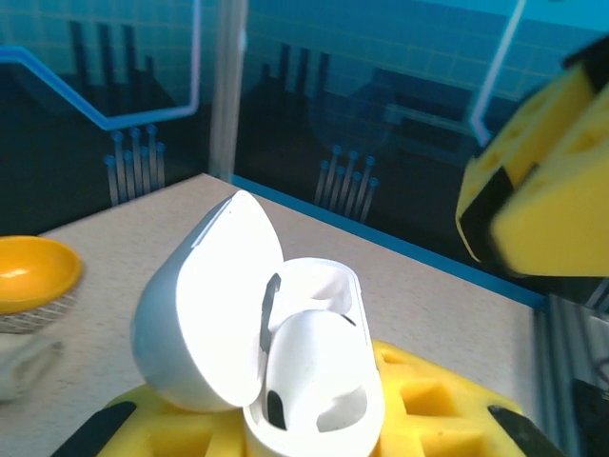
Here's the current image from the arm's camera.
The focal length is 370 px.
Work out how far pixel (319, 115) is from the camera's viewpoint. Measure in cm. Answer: About 73.9cm
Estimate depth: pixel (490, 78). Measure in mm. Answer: About 581mm
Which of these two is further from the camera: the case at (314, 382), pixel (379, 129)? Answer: Pixel (379, 129)
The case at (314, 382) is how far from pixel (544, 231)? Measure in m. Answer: About 0.063m
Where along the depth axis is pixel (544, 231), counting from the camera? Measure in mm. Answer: About 81mm
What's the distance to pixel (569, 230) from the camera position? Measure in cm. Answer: About 7.8cm
